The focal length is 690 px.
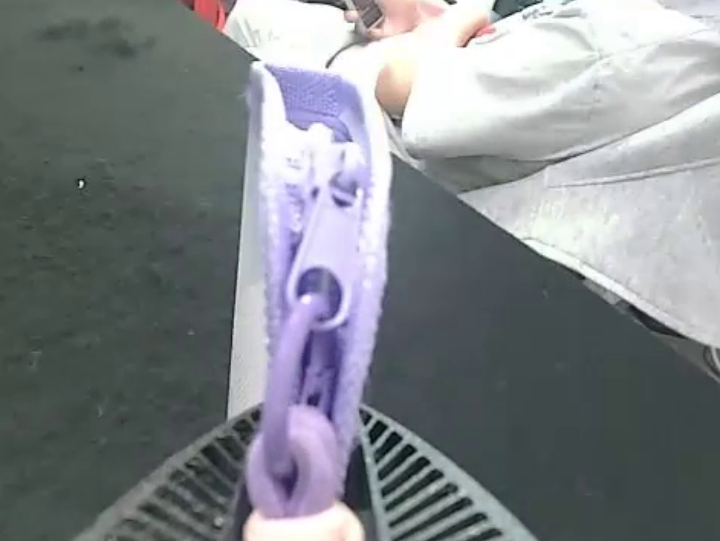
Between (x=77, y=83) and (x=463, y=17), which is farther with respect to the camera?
(x=463, y=17)

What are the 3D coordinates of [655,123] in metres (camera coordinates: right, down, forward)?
(0.262, -0.131, 0.628)

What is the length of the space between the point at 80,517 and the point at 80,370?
8.9cm

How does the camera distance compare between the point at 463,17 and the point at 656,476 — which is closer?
the point at 656,476

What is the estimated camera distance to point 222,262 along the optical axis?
483 millimetres

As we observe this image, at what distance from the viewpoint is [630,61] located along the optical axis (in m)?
0.620

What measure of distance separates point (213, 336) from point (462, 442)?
0.555 feet

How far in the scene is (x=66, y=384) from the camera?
0.388m

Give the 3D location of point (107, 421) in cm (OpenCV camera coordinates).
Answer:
(-13.9, 8.3, 37.8)

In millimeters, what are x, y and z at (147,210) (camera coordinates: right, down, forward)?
(-153, -43, 501)

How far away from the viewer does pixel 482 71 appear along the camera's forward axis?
69.2 cm

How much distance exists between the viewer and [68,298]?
1.409 ft

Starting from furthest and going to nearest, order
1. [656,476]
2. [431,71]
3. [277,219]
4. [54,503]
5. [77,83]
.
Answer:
[431,71]
[77,83]
[656,476]
[54,503]
[277,219]

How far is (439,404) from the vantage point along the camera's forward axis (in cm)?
44.2

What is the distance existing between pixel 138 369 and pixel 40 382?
5.3 cm

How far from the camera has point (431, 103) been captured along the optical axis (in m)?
0.718

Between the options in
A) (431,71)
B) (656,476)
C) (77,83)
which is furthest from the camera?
(431,71)

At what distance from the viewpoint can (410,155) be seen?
2.416ft

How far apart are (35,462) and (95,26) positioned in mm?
452

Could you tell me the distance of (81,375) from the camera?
0.394 meters

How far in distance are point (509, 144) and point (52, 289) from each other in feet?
1.442

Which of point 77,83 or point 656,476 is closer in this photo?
point 656,476

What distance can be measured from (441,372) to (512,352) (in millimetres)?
62
